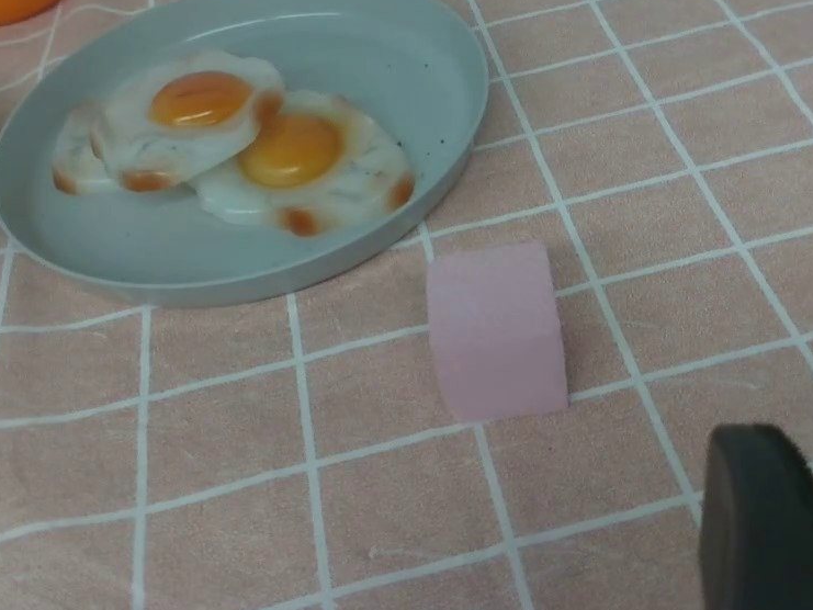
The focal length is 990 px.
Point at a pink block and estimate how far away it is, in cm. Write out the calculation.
Position in the image: (493, 315)
Endpoints: (482, 251), (508, 415)
Span in the image = √((508 − 482)² + (415 − 251)²) = 166 px
Real span ≈ 4.7 cm
Distance from the camera = focal length × real span / span in the image = 990 × 4.7 / 166 = 28.0 cm
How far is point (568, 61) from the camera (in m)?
0.399
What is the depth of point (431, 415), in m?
0.287
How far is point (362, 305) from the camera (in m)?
0.320
